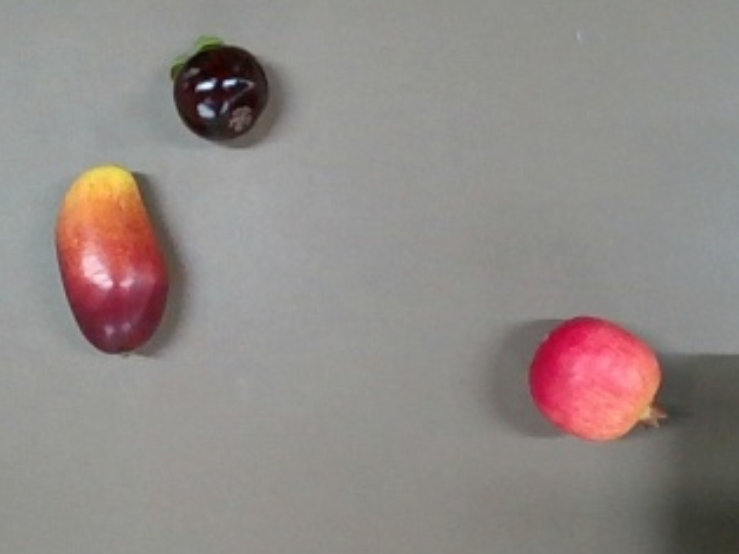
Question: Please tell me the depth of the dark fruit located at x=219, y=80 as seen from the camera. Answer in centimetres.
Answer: Depth: 56.7 centimetres.

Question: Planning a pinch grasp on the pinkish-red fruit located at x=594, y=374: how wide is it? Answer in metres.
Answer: 0.078 metres or so.

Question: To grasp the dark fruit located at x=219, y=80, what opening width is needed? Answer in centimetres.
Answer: Around 5.9 centimetres, I'd say.

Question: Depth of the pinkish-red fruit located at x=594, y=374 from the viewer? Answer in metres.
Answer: I'd say 0.544 metres.

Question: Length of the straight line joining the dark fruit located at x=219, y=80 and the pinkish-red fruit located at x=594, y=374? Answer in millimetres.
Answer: Approximately 293 millimetres.

